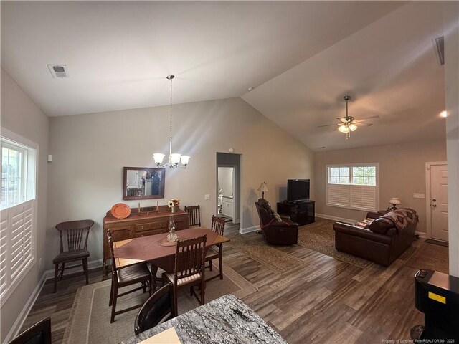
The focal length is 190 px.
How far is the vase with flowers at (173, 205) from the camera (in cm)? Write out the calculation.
Opposite edges: (173, 198), (173, 212)
True size ≈ 24.4 cm
Size in pixels = 212 - 198 = 14 px
Depth = focal length · true size / size in pixels = 190 · 24.4 / 14 = 331.1 cm
